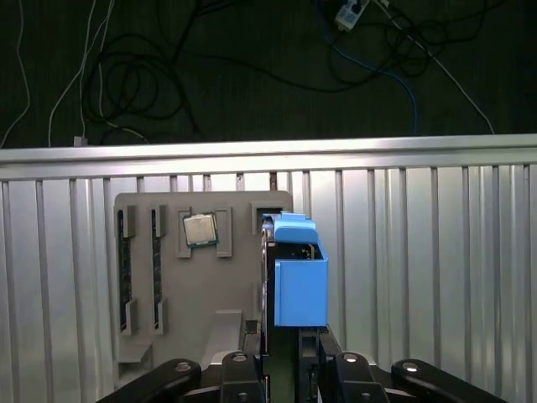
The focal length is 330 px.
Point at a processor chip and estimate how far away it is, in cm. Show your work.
Location: (200, 226)
Edge pixels: (198, 214), (203, 245)
Span in pixels = √((203 − 198)² + (245 − 214)²) = 31 px
Real span ≈ 3.7 cm
Depth = focal length × real span / span in pixels = 330 × 3.7 / 31 = 39.4 cm
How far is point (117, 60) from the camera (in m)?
1.214
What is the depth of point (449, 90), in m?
1.267
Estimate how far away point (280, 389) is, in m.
0.125
